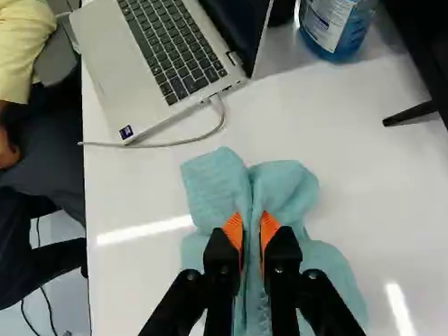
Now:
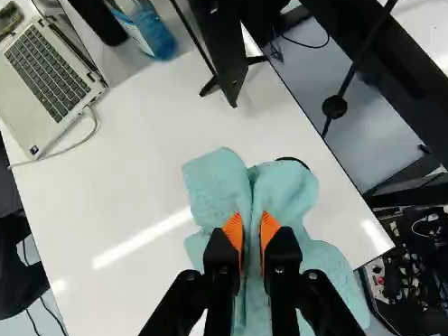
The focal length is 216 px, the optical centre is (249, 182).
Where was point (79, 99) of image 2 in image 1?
[207, 83]
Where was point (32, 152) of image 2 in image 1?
[123, 134]
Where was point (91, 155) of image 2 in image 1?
hidden
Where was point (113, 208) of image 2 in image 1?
hidden
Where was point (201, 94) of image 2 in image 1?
[387, 123]
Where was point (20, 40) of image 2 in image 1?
out of view
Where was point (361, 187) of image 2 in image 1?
hidden
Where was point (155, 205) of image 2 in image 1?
hidden
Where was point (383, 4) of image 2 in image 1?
out of view
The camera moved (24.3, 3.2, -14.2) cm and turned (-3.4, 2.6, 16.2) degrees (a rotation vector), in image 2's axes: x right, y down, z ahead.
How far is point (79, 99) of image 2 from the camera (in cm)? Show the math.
Same point in image 1: (207, 83)
Lens distortion: small
Without the rotation = (207, 83) rotated by (3.4, -2.6, -16.2) degrees = (167, 84)
Disparity in x = 167 - 79 = 88 px
Pixels from centre = 167 - 249 = -82 px
Depth = (focal length * move right - pixels from centre * move ahead) / disparity = (216 * 24.3 - (-82) * (-14.2)) / 88 = (5248.8 - 1164.4) / 88 = 4084.4 / 88 = 46.4 cm
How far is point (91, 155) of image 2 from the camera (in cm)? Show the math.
Same point in image 1: hidden, so can't triangulate
Depth ~ 44.7 cm
